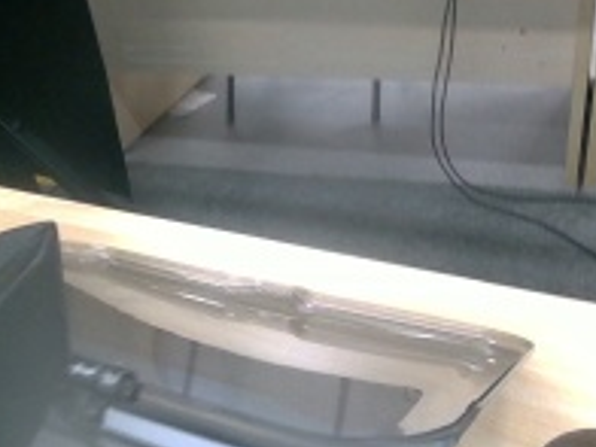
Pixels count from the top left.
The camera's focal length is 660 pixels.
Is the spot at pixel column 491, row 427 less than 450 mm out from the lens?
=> Yes
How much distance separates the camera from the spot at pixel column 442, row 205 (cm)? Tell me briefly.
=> The spot at pixel column 442, row 205 appears at a camera distance of 143.1 cm.
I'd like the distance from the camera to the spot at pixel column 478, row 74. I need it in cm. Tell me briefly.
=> From the lens, the spot at pixel column 478, row 74 is about 129.0 cm away.
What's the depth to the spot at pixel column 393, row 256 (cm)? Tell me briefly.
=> The camera sees the spot at pixel column 393, row 256 at a depth of 133.0 cm.
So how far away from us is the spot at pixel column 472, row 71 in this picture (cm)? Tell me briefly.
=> The camera sees the spot at pixel column 472, row 71 at a depth of 128.8 cm.
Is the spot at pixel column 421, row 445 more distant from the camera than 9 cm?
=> Yes
